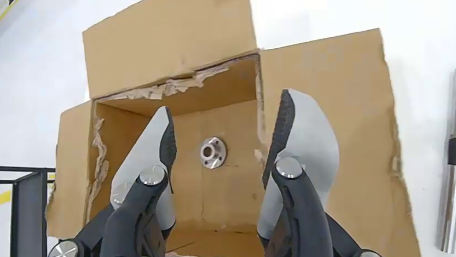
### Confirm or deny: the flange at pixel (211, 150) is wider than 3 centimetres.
Yes

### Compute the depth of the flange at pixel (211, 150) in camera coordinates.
476 millimetres

